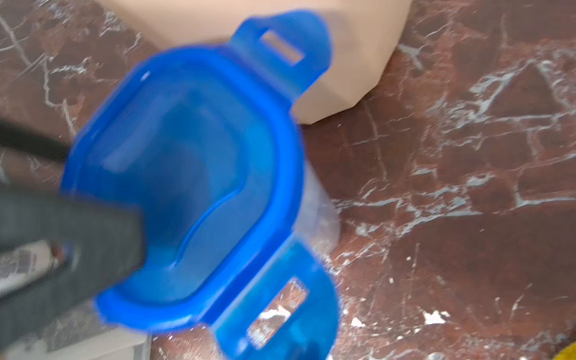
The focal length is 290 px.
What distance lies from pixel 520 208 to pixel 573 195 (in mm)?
31

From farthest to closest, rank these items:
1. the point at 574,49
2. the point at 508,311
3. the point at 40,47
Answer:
the point at 40,47, the point at 574,49, the point at 508,311

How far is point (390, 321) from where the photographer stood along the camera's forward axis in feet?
0.63

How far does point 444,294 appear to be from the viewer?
18.7 cm

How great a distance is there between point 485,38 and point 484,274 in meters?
0.16

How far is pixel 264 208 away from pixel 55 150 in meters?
0.10

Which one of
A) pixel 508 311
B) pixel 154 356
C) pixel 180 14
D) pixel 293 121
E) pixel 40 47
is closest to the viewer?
pixel 293 121

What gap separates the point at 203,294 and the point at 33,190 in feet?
0.15

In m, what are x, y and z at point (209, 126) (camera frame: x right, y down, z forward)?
(-0.026, -0.017, 0.100)

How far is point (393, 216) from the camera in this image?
208 millimetres

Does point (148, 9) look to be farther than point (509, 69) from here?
No

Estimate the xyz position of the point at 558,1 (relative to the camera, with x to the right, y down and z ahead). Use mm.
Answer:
(199, -122, 208)

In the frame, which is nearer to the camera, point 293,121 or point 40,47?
point 293,121

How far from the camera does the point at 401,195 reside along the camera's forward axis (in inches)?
8.27

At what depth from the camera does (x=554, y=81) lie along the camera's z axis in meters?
0.20

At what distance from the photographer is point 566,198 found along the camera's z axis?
17.9cm

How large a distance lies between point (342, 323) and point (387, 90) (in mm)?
170

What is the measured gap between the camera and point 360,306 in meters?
0.20

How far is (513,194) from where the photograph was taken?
0.618ft

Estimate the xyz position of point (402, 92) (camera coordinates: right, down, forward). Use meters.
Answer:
(0.091, -0.064, 0.228)

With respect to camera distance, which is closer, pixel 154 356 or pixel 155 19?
pixel 155 19

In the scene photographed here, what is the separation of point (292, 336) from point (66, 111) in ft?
1.24

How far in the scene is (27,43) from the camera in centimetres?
39.4
